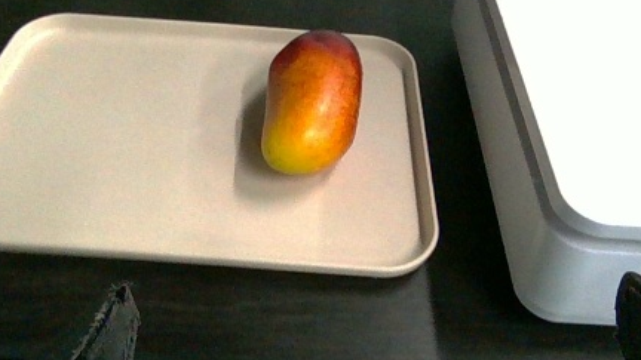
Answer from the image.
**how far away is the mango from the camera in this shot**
356mm

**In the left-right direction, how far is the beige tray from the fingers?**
left: 147mm

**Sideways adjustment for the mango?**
left: 12mm

